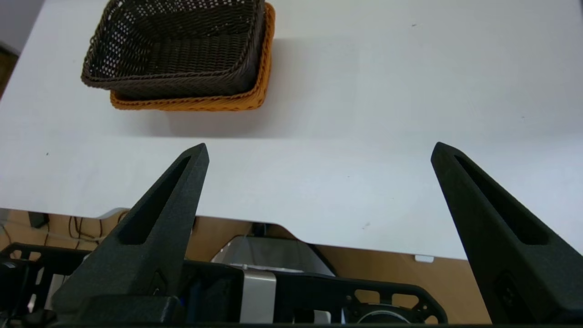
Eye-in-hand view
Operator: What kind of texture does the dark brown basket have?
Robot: It has a woven texture with small gaps in its sides.
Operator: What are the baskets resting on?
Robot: A white tabletop
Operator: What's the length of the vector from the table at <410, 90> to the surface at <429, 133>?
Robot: 8.1 centimeters
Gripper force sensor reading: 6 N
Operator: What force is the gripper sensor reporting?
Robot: The gripper force sensor is reporting 6 N.
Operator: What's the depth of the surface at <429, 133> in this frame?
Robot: 45.3 centimeters
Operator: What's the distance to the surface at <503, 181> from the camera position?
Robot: 40.7 centimeters
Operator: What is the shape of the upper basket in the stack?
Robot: It is roughly rectangular with rounded corners.
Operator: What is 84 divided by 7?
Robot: 84 divided by 7 is 12.
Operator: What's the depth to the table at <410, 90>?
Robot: 48.2 centimeters
